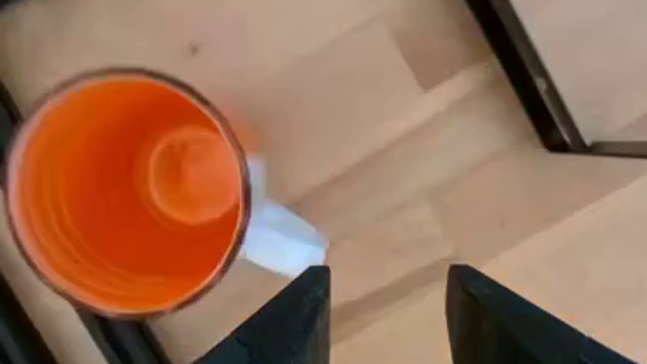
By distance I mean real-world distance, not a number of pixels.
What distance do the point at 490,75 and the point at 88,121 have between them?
18.8cm

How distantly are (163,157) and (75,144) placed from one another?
0.062 m

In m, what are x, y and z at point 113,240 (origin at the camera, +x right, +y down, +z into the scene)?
(-0.089, 0.025, 0.237)

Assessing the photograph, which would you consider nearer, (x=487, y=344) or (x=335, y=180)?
(x=487, y=344)

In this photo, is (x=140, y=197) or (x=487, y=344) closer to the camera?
(x=487, y=344)

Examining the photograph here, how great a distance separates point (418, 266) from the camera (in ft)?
0.946

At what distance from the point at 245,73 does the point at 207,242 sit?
0.086 m

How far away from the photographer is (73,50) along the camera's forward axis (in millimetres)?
282

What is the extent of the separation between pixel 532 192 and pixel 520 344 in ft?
0.748

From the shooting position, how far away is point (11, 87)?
0.285 metres

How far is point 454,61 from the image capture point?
28.0cm

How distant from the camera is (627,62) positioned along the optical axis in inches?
9.11

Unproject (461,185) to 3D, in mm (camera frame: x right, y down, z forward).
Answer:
(71, 2, 285)

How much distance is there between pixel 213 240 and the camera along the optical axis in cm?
26.6

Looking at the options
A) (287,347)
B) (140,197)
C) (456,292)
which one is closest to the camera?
(287,347)

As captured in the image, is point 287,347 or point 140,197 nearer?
point 287,347

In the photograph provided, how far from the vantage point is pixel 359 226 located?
0.942 ft

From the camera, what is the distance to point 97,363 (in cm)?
29.8

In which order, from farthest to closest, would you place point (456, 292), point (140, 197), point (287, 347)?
1. point (140, 197)
2. point (456, 292)
3. point (287, 347)

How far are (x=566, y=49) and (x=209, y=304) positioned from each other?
209mm

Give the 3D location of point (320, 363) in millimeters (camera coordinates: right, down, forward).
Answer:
(-1, 28, 86)

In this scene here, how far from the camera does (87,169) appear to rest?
23.0 cm

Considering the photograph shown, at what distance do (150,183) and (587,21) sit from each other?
211 millimetres
